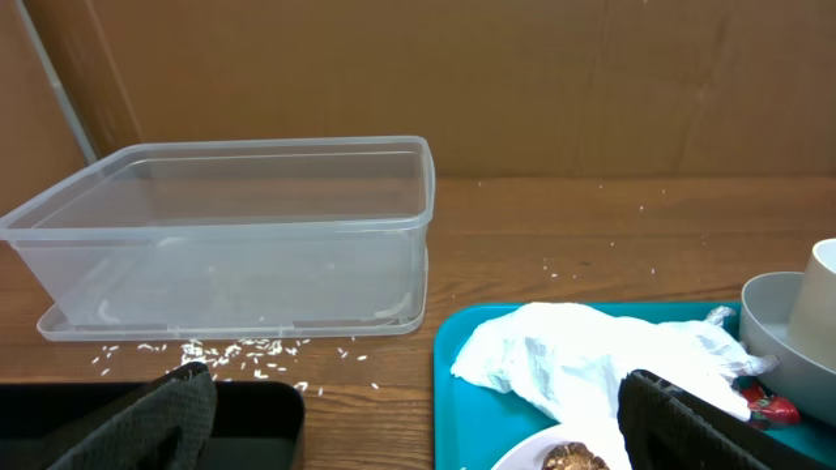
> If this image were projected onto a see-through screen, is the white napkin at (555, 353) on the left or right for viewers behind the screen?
left
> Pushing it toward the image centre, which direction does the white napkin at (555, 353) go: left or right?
left
